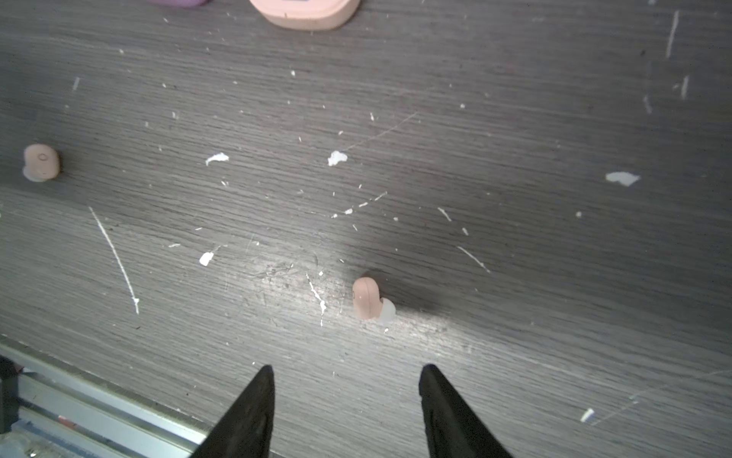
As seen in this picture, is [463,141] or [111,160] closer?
[463,141]

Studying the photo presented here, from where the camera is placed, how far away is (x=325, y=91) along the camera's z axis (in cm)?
13.9

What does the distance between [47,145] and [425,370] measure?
278mm

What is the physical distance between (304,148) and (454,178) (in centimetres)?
8.3

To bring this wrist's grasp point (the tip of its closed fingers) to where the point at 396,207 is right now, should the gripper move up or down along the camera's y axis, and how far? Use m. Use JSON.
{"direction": "up", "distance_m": 0.063}

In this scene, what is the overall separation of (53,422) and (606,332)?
1.344 feet

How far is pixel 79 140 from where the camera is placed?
176 millimetres

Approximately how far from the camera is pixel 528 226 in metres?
0.129

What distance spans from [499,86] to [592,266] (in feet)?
0.309

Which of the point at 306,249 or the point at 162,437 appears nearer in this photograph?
the point at 306,249

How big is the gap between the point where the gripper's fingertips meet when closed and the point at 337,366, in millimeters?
72

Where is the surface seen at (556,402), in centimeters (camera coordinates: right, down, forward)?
(11.1, 8.6, 13.7)

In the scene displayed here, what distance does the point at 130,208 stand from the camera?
0.175 meters

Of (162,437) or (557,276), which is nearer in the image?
(557,276)

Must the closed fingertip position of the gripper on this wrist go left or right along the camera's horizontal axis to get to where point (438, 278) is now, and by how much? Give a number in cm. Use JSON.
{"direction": "right", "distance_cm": 4.9}

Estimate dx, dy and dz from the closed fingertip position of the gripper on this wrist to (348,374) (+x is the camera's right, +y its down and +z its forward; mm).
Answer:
(0, 33, 65)

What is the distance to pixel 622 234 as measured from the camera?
0.399ft

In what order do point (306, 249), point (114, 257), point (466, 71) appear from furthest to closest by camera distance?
point (114, 257), point (306, 249), point (466, 71)

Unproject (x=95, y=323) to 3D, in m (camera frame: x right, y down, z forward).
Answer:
(-0.195, 0.066, 0.196)

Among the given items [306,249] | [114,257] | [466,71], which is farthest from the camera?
[114,257]

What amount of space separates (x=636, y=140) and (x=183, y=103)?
0.778ft

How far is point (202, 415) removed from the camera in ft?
0.612

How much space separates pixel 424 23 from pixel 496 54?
37 mm

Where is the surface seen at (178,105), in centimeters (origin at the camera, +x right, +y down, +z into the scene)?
(-10.5, -7.2, 15.7)

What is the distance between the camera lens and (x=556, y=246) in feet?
0.418

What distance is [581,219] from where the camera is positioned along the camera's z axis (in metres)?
0.124

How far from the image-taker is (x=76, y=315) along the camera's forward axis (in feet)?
0.653
